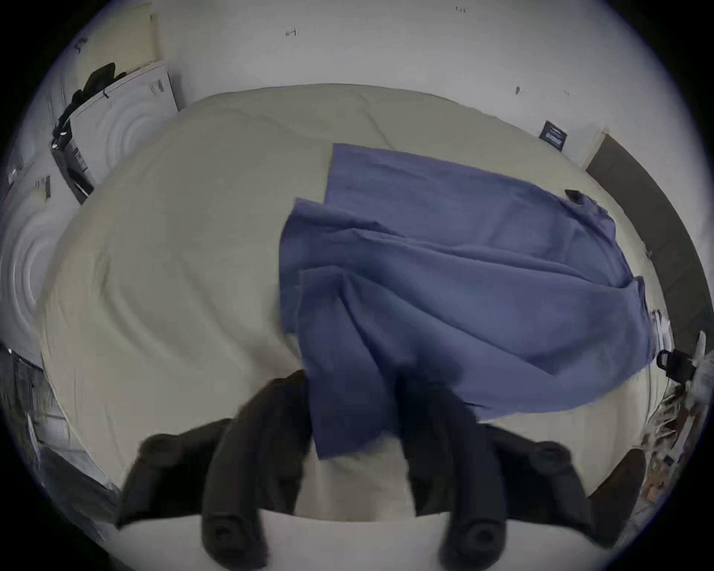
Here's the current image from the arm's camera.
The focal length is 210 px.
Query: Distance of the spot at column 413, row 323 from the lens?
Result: 15.0 centimetres
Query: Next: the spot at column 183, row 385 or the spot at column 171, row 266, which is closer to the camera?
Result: the spot at column 183, row 385
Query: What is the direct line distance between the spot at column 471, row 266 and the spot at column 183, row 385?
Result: 24.2 centimetres
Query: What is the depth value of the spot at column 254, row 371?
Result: 10.8 centimetres
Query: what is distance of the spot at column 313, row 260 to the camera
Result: 15.4 centimetres
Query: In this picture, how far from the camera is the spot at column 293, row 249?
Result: 14.9 centimetres
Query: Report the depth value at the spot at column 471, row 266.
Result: 17.0 centimetres
